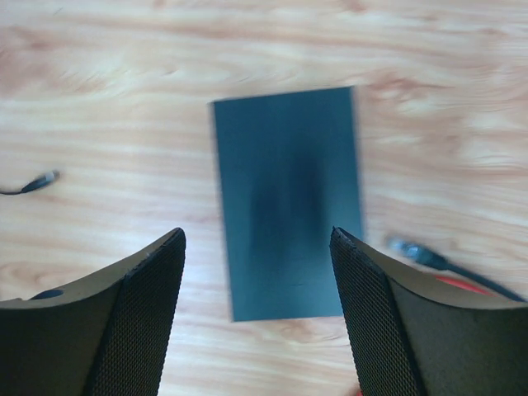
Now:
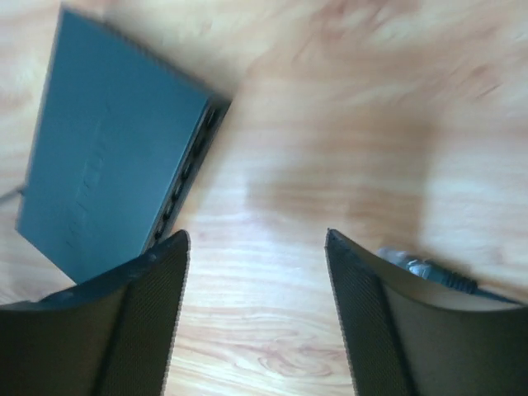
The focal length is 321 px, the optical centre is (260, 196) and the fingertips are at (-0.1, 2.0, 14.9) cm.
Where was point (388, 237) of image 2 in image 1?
[390, 230]
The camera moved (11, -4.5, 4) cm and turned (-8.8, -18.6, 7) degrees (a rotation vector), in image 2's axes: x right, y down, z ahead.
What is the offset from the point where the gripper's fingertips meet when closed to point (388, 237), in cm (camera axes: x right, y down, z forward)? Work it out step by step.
Same point in image 1: (390, 230)
Lens distortion: small
Without the rotation = (390, 230) rotated by (8.8, 18.6, -7) degrees = (536, 155)
Parallax in x = 536 − 388 = 148 px
Pixels from centre = 536 − 260 = 276 px
Depth = (focal length × move right − pixels from centre × move ahead) / parallax = (321 × 11 − 276 × 4) / 148 = (3531 − 1104) / 148 = 2427 / 148 = 16.4 cm
Right of the camera = (x − centre x) × depth / focal length = (388 − 260) × 16.4 / 321 = 6.5 cm
Down from the camera = (y − centre y) × depth / focal length = (237 − 196) × 16.4 / 321 = 2.1 cm
From the fingertips = (right, down, depth) − fingertips = (6.5, 2.1, 16.4) − (-0.1, 2.0, 14.9) = (6.6, 0.1, 1.5) cm
Would closing now pinch that exact spot? no
